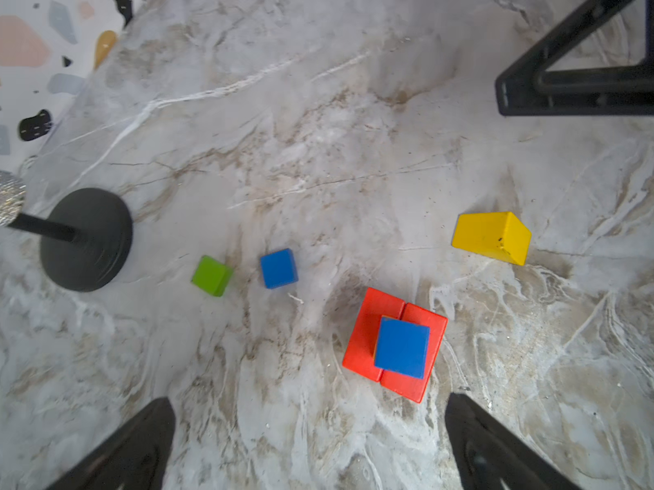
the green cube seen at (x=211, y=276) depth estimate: 26.6 cm
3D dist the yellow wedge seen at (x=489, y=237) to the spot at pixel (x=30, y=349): 49.3 cm
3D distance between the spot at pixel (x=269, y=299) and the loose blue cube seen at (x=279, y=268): 3.4 cm
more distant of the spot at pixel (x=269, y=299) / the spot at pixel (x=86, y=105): The spot at pixel (x=86, y=105)
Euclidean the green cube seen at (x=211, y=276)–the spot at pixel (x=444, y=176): 24.0 cm
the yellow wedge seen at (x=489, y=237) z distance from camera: 23.0 cm
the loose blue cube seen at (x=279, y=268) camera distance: 25.7 cm
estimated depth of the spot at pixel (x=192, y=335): 27.2 cm
